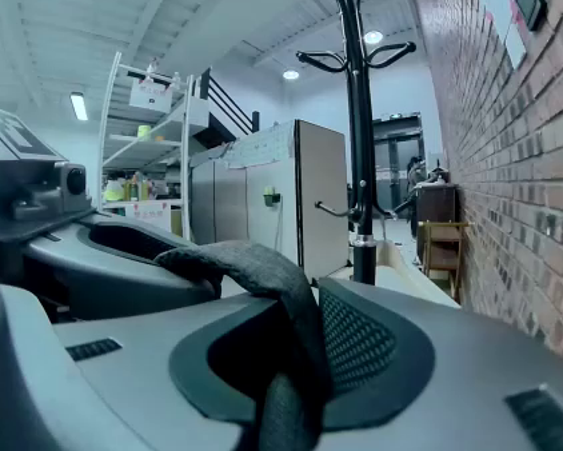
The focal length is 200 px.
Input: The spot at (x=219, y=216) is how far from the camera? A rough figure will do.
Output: About 3.2 meters.
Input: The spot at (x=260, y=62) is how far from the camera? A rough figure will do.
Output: About 4.5 meters.
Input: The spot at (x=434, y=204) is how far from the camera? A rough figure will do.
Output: About 1.7 meters.
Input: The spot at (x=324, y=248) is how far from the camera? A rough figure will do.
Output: About 2.2 meters.
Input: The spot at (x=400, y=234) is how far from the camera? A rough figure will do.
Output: About 3.4 meters.
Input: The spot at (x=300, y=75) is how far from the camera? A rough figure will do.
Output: About 5.0 meters.
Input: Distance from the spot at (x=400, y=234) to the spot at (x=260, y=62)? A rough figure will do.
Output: About 5.7 meters.
